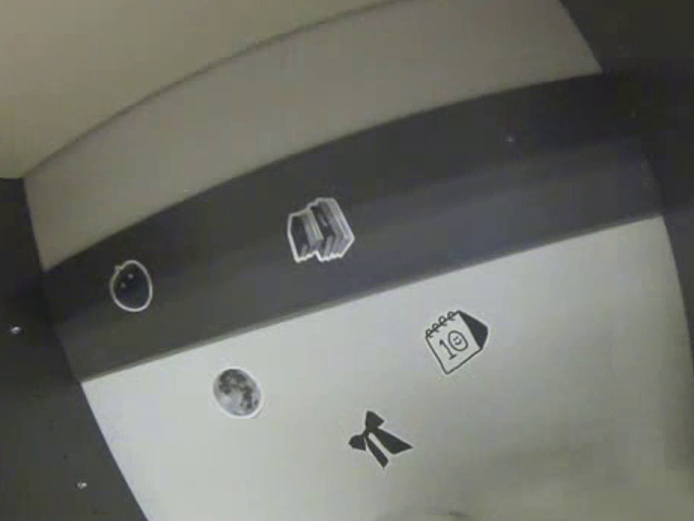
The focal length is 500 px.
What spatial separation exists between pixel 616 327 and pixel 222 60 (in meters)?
0.367

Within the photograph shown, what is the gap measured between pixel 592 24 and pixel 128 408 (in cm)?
48.7

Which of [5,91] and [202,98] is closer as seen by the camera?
[5,91]

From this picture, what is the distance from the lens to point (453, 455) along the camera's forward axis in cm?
30.2

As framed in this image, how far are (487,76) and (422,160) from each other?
8.6 cm

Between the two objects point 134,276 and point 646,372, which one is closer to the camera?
point 646,372

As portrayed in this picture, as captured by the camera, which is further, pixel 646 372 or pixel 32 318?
pixel 32 318

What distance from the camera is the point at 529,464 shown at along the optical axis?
0.289 m

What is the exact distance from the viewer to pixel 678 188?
0.237 meters

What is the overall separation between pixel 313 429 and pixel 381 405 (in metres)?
0.056

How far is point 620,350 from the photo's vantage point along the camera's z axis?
0.280 metres

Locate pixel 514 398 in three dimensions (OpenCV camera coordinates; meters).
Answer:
(0.113, 0.101, 0.295)

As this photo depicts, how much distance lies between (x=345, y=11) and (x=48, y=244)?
0.336 metres

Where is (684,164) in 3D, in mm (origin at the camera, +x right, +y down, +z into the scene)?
(187, -72, 220)

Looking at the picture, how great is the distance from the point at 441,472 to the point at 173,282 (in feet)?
0.840

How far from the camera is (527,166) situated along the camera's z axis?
298 mm

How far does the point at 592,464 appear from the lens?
27.8 centimetres

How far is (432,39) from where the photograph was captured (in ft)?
1.027

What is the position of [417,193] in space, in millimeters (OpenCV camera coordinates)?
(46, -51, 314)

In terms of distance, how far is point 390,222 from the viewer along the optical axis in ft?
1.042

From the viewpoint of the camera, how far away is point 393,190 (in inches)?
12.50
